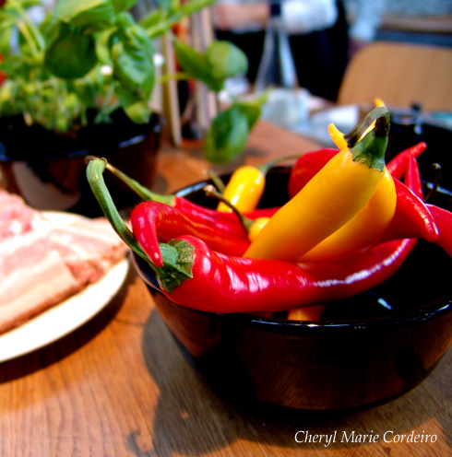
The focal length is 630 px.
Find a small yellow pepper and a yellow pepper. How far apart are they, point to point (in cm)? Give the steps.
Small yellow pepper: pixel (326, 198), depth ~ 28.4 cm
Yellow pepper: pixel (362, 221), depth ~ 30.4 cm
Difference in the image plane ~ 2.3 cm
Depth difference = 30.4 - 28.4 = 2.0 cm
Straight-line distance = sqrt(difference in the image plane**2 + depth difference**2) = sqrt(2.3**2 + 2.0**2) = 3.0 cm
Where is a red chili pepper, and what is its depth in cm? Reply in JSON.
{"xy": [279, 278], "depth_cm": 30.7}
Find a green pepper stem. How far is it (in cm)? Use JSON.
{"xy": [169, 250], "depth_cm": 27.1}
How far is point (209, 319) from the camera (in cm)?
28.5
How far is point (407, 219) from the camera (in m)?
0.30
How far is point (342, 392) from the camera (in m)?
0.29
